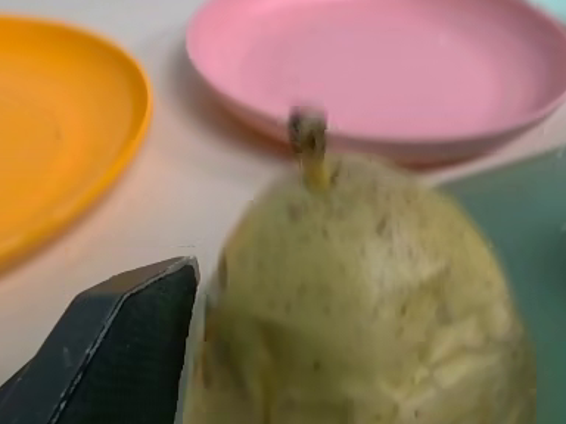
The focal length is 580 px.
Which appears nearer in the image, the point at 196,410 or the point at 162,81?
the point at 196,410

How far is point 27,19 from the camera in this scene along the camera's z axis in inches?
12.00

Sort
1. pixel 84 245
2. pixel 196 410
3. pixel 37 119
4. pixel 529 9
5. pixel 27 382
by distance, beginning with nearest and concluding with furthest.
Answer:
pixel 27 382 → pixel 196 410 → pixel 84 245 → pixel 37 119 → pixel 529 9

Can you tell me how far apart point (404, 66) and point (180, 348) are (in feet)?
0.806

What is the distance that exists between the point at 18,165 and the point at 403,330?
0.672 feet

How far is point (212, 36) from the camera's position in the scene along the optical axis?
0.302 metres

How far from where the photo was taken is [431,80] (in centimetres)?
29.3

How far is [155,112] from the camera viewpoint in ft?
0.912

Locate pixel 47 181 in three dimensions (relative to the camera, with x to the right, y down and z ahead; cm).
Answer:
(-8.9, -1.1, 23.2)

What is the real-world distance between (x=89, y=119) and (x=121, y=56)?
4.2 centimetres

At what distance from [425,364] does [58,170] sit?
19.4cm

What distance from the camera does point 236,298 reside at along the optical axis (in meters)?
0.088

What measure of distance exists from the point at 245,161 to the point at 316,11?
0.143m

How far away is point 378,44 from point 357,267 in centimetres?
26.5

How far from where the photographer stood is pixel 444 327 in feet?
0.269

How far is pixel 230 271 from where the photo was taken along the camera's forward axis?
90mm

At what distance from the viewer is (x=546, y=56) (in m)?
0.293

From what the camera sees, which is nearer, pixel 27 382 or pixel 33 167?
pixel 27 382

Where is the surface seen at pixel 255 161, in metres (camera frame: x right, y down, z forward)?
(-0.011, -0.021, 0.247)

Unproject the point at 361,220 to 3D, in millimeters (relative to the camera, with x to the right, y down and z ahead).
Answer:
(11, 1, 83)

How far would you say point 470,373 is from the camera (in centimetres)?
8.3

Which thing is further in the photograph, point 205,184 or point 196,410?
point 205,184

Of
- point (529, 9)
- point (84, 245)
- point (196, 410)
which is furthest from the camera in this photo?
point (529, 9)
